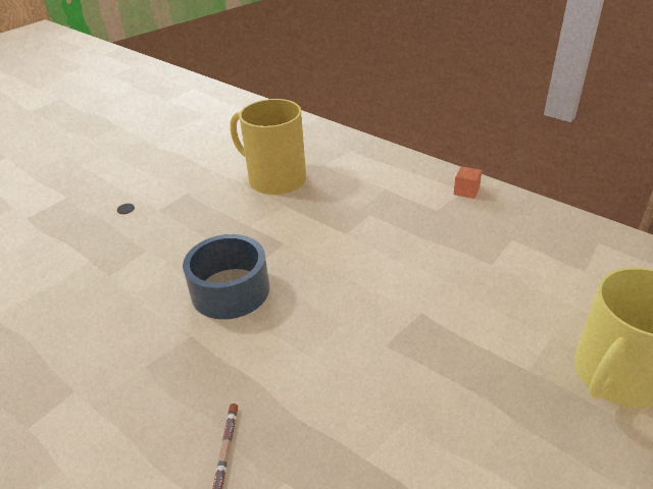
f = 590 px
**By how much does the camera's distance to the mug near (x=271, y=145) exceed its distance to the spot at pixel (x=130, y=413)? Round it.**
23 cm

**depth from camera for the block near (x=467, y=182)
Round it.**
79 cm

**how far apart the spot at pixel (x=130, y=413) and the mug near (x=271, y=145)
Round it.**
39 cm

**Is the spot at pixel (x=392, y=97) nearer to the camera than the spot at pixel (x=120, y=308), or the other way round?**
the spot at pixel (x=120, y=308)

